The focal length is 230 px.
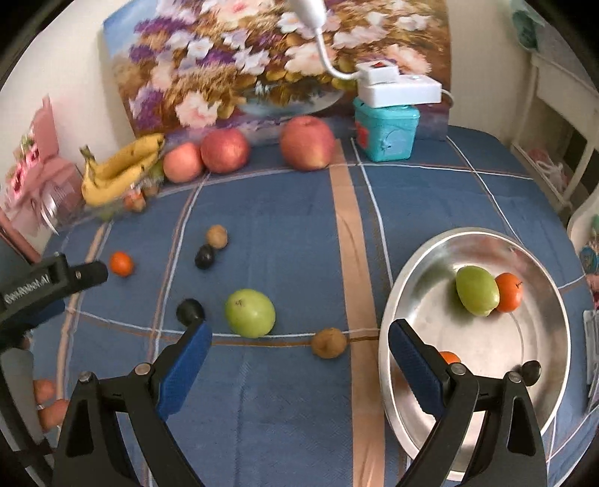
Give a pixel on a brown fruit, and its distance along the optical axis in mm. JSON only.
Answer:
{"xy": [330, 343], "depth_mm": 163}

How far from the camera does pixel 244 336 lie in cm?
17.1

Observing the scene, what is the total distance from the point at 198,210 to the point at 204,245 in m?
0.082

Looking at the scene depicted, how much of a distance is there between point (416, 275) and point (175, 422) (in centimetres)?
25.7

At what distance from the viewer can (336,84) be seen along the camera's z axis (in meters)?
0.280

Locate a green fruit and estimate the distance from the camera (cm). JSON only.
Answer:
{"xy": [477, 290], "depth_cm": 15.1}

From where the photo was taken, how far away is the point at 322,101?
302 mm

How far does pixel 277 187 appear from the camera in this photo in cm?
28.9

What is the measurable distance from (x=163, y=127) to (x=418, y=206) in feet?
1.438

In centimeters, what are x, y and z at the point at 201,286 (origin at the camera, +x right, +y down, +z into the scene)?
(-10.3, 3.1, 22.8)

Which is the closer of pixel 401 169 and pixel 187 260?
pixel 187 260

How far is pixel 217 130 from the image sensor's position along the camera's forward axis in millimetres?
310

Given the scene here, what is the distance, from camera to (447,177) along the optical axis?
268mm

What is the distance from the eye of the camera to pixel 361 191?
0.261 meters

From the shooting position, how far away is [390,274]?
0.668 feet

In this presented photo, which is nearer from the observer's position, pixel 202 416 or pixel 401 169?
pixel 202 416

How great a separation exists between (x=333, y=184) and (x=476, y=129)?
430mm

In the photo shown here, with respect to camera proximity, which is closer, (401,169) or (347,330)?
(347,330)

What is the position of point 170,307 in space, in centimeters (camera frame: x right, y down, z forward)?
(-13.8, 5.5, 21.8)

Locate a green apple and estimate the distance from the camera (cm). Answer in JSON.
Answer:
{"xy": [249, 312], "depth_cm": 16.0}
